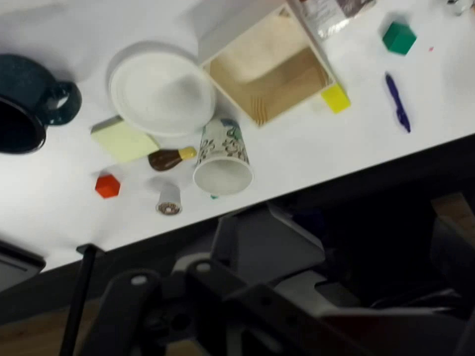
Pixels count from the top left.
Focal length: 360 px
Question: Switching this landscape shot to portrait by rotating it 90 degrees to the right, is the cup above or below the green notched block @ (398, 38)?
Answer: above

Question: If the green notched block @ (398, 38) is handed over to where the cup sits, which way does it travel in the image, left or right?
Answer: left

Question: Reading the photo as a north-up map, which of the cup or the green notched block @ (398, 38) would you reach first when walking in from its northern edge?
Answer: the green notched block

